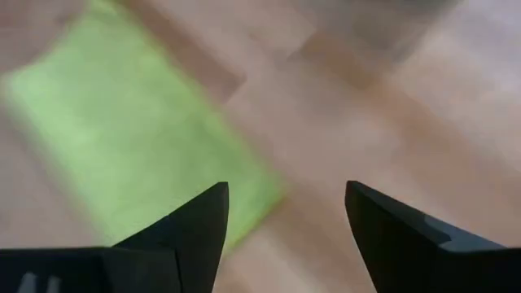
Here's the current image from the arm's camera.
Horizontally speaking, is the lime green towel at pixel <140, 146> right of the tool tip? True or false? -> false
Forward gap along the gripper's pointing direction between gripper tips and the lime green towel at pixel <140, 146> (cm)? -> 13.9 cm
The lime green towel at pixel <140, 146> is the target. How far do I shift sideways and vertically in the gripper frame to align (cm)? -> left: 12.9 cm and down: 3.2 cm
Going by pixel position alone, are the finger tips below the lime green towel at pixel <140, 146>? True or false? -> true
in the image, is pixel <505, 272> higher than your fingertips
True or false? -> false
